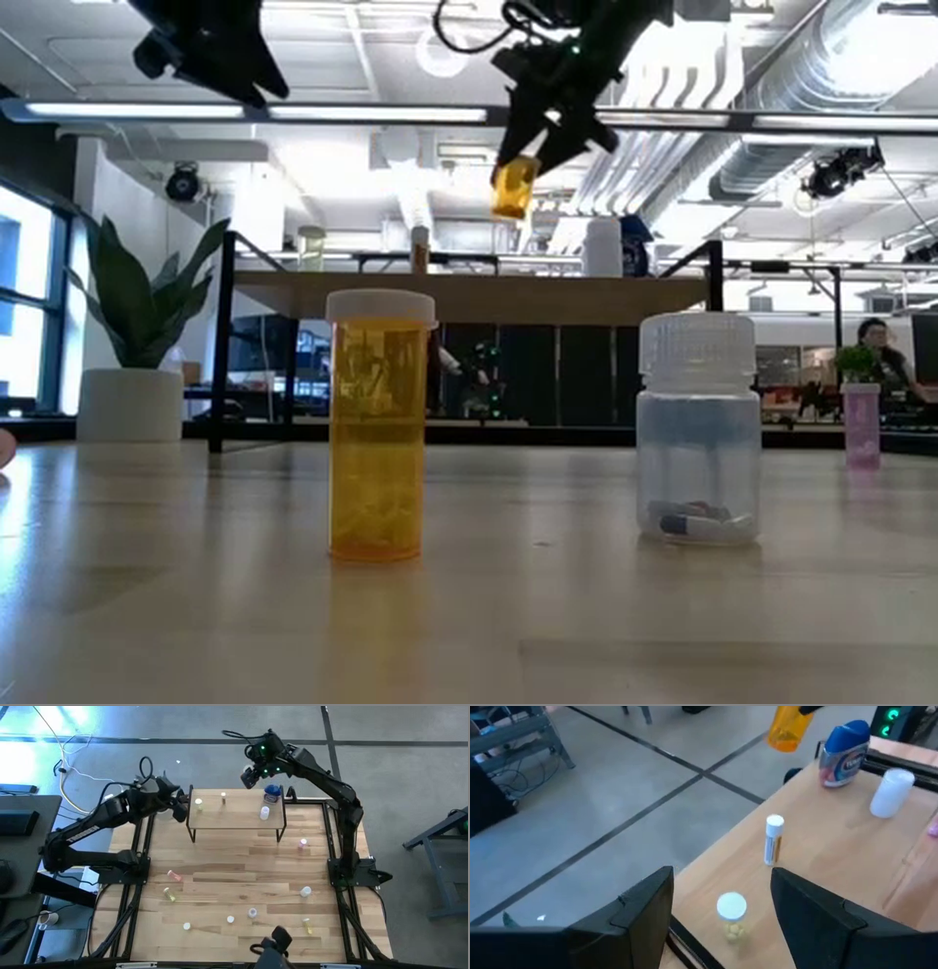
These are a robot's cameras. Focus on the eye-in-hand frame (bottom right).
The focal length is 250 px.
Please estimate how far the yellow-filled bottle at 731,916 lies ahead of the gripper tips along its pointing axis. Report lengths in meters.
About 0.083 m
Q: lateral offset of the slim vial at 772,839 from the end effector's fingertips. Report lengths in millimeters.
Right by 66 mm
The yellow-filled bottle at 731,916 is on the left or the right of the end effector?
Right
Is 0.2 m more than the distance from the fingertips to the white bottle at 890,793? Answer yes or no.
No
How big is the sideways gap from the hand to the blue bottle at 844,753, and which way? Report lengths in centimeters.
Right by 18.9 cm
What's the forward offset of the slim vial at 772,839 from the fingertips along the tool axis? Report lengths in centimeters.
About 16.6 cm
